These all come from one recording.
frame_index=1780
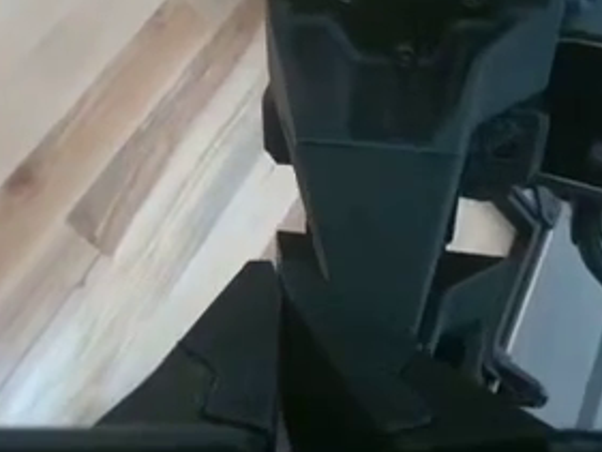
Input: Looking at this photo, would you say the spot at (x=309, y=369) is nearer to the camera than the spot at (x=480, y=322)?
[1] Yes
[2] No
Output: 1
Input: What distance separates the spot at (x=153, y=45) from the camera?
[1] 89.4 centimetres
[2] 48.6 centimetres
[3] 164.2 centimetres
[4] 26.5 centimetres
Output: 2
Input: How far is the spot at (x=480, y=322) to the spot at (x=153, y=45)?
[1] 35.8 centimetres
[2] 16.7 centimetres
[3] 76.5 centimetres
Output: 1
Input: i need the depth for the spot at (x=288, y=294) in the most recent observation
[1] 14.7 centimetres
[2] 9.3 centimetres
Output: 2
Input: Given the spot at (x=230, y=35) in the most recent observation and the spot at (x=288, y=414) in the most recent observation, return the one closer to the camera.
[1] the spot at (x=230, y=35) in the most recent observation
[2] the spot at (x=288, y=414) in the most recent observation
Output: 2
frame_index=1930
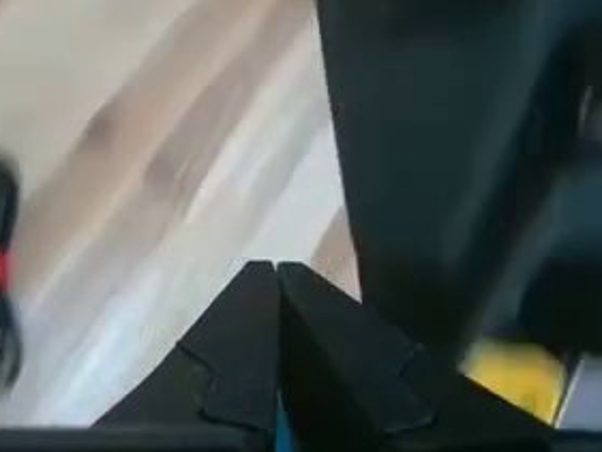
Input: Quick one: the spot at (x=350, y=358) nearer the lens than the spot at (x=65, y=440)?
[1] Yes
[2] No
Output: 2
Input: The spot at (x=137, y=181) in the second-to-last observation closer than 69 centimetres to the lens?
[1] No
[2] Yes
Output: 2
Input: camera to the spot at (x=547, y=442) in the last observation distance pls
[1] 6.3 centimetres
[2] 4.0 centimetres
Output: 2
